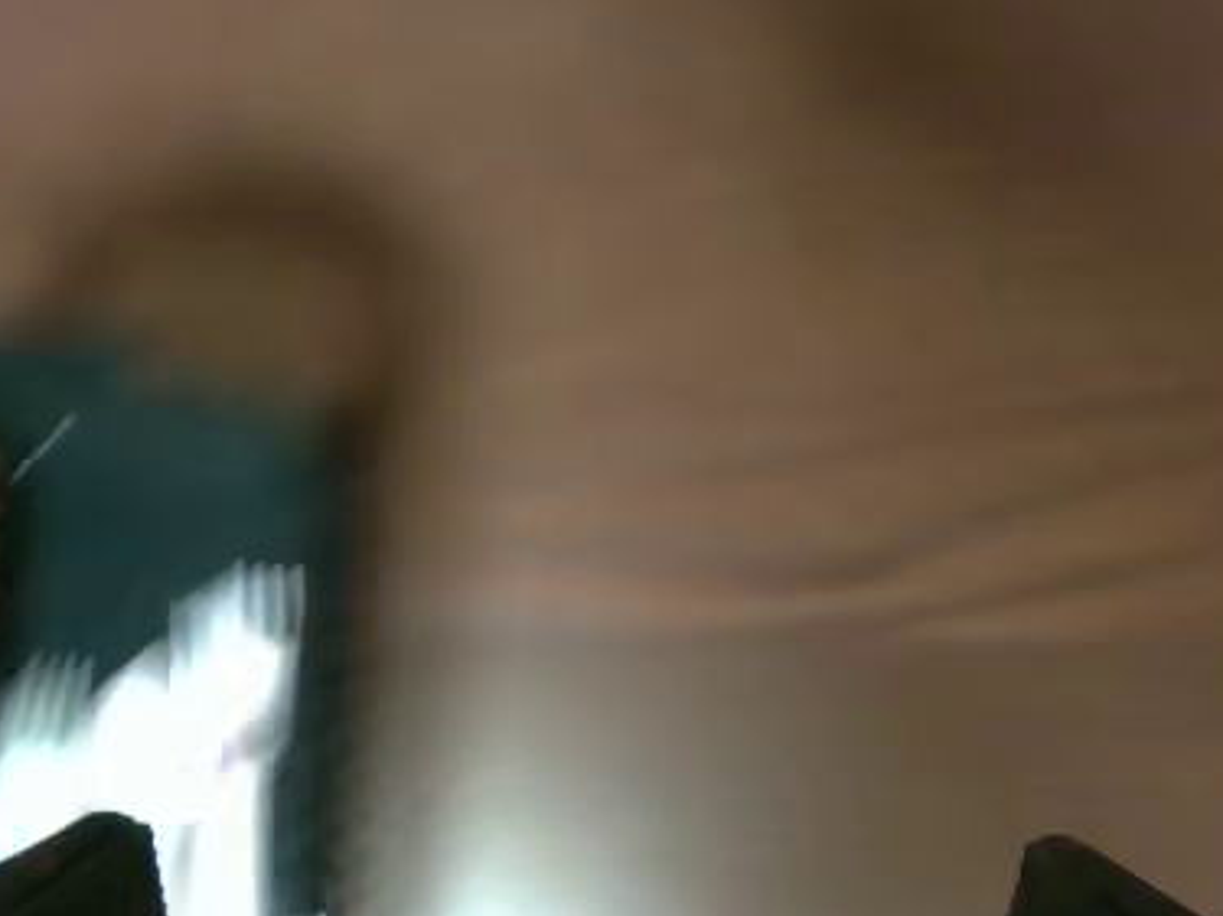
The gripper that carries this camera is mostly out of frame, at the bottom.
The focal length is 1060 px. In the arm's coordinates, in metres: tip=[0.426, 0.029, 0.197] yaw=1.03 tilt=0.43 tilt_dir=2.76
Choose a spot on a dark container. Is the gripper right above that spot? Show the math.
Dark container: pixel (30, 594)
Where the gripper would land: (632, 637)
Offset right in the picture ≈ -0.178 m
Offset up in the picture ≈ 0.010 m
Picture right, in the arm's axes = (cos(yaw), sin(yaw)) = (cos(1.03), sin(1.03)) = (0.515, 0.857)
Picture up, in the arm's axes = (-sin(yaw), cos(yaw)) = (-0.857, 0.515)
Move = offset right × picture right + offset up × picture up = -0.178 × (0.515, 0.857) + 0.010 × (-0.857, 0.515) = (-0.100, -0.147) m
Goal = tip + move = (0.426, 0.029) + (-0.100, -0.147) = (0.326, -0.118) m
Distance to move = √((-0.100)² + (-0.147)²) = 0.178 m
Lined up (within 0.02 m)? 0.178 ≥ 0.02, so no
